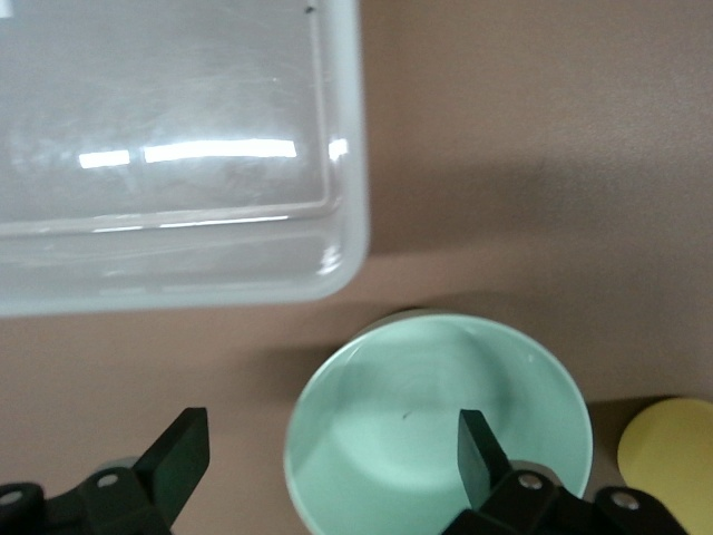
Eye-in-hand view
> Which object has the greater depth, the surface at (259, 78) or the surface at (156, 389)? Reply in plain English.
The surface at (156, 389) is further away.
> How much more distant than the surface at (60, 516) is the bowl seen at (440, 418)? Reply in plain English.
by 10.8 cm
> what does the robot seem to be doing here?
the gripper seems to be reaching around the mint green bowl, maybe to pick it up or put something in it.
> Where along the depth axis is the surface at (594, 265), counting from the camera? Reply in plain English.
Its depth is about 19.3 cm.
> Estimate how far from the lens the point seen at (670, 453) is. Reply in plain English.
Roughly 19.0 cm from the viewpoint.
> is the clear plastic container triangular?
no, it has straight sides and a rounded corner
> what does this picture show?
a robot gripper's two black fingers over a brown surface with a mint green bowl, a clear plastic container and a round yellow object.
